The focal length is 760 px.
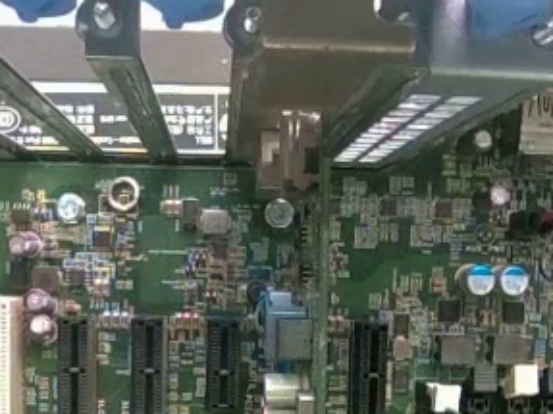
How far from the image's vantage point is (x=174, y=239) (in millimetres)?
214

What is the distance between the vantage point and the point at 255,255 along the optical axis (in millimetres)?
215

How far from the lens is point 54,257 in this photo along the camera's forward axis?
8.29 inches

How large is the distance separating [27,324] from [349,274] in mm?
91

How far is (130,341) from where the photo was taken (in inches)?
8.26

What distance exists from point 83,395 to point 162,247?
1.87 inches

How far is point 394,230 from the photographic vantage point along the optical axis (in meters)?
0.219

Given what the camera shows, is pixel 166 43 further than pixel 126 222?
No

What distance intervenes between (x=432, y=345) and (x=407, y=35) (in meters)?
0.129

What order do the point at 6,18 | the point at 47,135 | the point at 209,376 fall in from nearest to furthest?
1. the point at 6,18
2. the point at 47,135
3. the point at 209,376

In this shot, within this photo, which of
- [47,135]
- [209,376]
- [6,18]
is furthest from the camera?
[209,376]

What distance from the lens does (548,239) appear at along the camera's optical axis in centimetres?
22.1

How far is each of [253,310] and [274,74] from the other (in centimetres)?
10.9

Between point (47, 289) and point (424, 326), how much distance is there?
107 mm

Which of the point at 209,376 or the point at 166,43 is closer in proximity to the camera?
the point at 166,43

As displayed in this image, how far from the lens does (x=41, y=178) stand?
0.212 meters

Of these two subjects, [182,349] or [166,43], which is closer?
[166,43]

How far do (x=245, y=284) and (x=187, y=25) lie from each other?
0.117 m

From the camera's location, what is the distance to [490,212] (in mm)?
221

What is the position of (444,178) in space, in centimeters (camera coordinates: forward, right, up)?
(22.1, 4.7, 0.8)

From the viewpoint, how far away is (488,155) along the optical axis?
22.0cm

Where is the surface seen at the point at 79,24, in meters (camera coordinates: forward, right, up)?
(0.107, -0.027, 0.025)

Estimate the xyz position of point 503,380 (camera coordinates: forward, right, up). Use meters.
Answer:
(0.204, 0.062, -0.047)
